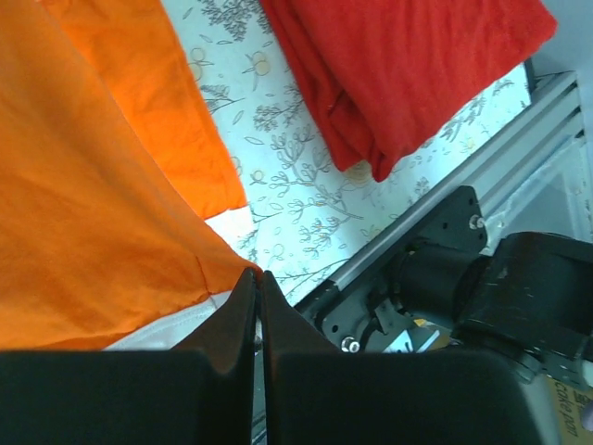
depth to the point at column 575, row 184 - 0.503 m
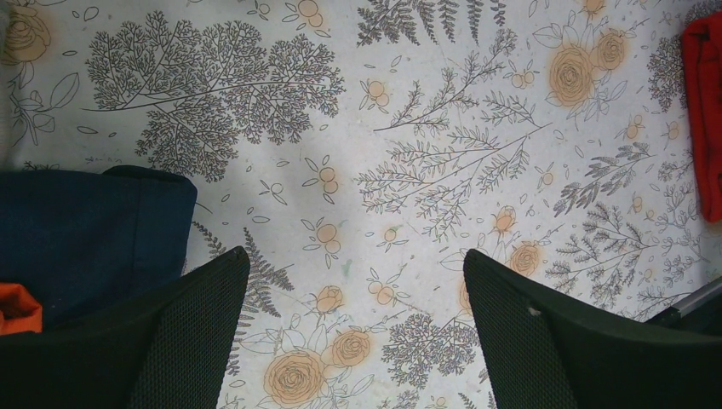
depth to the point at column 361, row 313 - 0.246 m
